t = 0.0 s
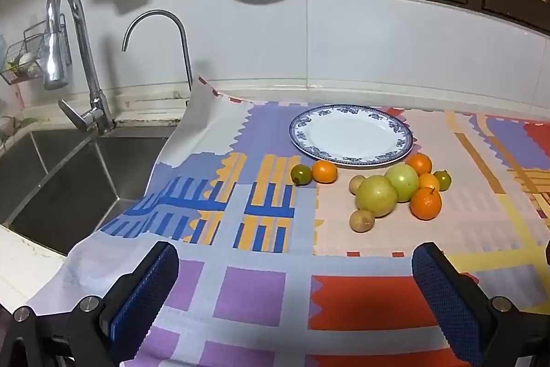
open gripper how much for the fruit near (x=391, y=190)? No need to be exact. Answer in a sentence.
I'd put it at 2 inches.

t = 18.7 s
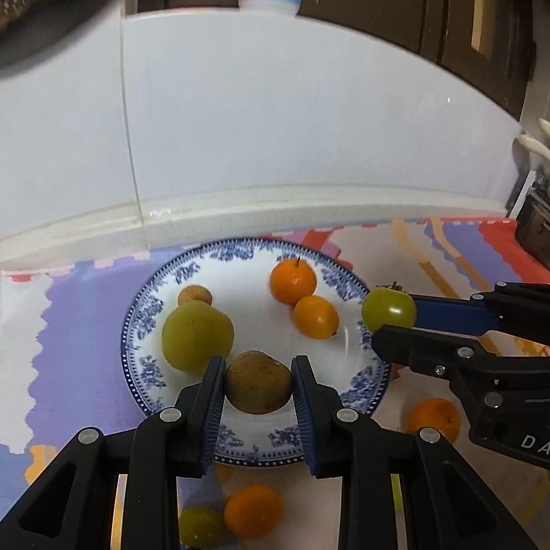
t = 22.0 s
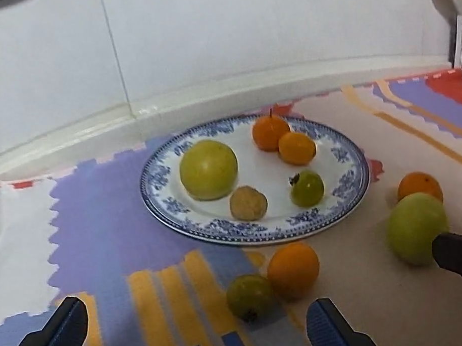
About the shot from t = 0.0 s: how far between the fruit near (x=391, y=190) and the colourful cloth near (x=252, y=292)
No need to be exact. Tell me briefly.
About 8 inches.

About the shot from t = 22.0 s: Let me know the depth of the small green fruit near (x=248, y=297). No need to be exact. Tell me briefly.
6 inches, roughly.

